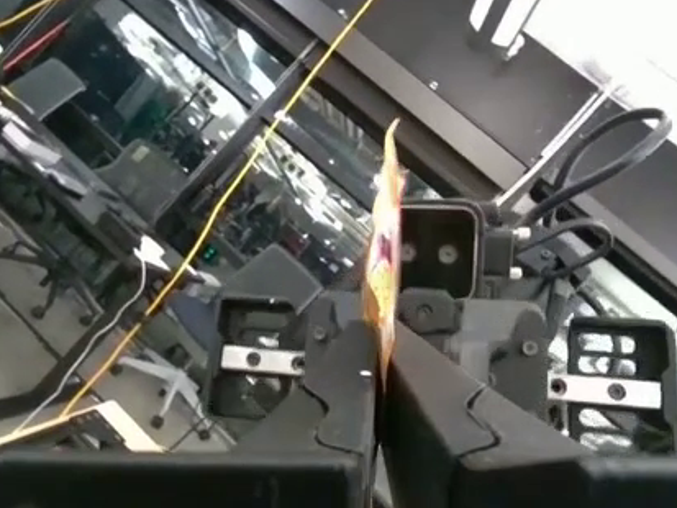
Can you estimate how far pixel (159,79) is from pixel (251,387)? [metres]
Around 3.50 m, point to point.
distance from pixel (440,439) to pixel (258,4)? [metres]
They're about 3.59 m apart.
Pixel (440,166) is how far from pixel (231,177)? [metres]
About 1.27 m.
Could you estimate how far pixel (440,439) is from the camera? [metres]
Somewhere near 0.06 m.
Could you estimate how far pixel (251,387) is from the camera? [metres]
Its depth is about 0.23 m.
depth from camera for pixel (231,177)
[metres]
Pixel (231,177) sits about 3.26 m away.
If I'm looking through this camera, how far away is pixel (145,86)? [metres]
Approximately 3.32 m.
